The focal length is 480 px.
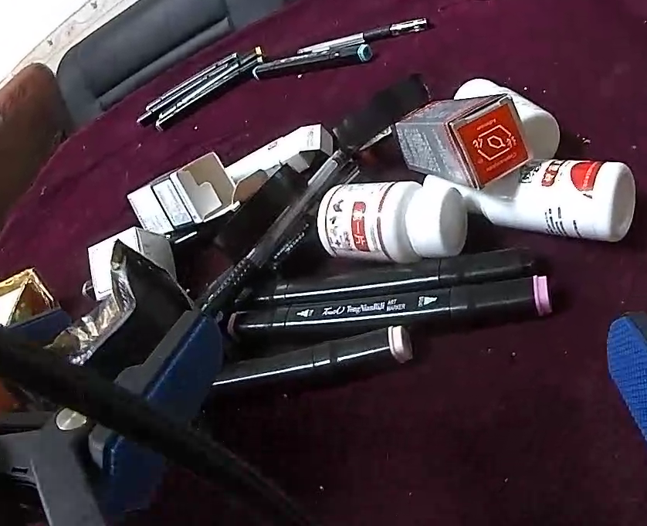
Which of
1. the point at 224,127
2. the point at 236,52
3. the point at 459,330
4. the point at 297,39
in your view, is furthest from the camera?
the point at 236,52

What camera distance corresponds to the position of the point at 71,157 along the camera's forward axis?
683 mm

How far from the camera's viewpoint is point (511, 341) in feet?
0.549

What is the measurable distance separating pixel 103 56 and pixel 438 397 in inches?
68.21

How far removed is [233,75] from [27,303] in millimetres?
318

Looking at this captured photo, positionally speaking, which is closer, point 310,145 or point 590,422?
point 590,422

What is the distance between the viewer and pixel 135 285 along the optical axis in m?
0.211

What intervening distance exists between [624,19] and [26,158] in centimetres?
186.5

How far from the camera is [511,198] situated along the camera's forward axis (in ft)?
0.579

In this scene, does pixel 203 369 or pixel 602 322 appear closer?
pixel 203 369

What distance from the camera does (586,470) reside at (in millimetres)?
124

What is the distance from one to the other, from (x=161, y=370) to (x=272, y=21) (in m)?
0.620

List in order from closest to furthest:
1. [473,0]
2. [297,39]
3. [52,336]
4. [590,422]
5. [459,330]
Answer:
[590,422] < [459,330] < [52,336] < [473,0] < [297,39]

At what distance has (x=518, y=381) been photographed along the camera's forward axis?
15.6 centimetres

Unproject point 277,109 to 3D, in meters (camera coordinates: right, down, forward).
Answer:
(-0.043, -0.132, 0.400)

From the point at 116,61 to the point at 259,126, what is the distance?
1402mm

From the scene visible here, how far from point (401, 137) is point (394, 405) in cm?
13.2

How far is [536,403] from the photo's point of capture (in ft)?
0.483

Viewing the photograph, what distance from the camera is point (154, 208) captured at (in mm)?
310

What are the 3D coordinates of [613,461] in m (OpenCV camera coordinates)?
(0.086, 0.067, 0.120)

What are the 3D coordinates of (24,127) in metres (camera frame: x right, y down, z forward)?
(-1.181, -0.448, 1.528)

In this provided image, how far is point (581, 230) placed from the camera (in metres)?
0.159
